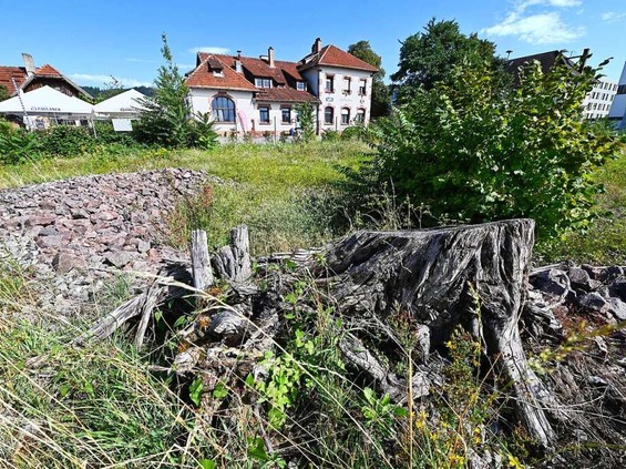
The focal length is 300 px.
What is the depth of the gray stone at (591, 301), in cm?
228.9
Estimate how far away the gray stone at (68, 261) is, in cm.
335.4
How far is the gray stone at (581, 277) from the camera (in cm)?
257.2
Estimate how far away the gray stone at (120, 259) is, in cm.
353.7
